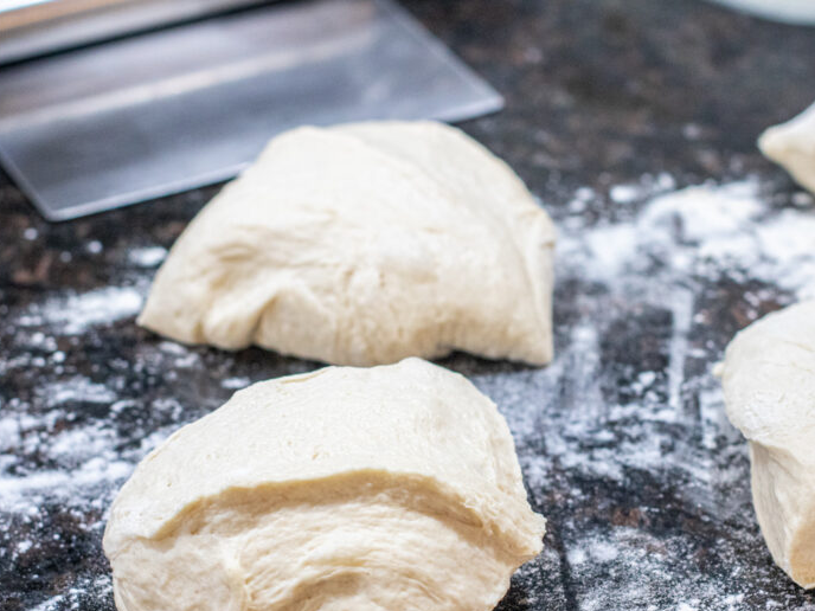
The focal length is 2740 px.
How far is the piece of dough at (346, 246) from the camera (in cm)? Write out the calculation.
Endpoints: (155, 277), (555, 274)
Actual size ≈ 11.1 cm
Size in the image = sqrt((555 - 155)^2 + (277 - 274)^2) = 400 px
Distance from the camera = focal length * actual size / size in the image = 2740 * 11.1 / 400 = 76.0 cm
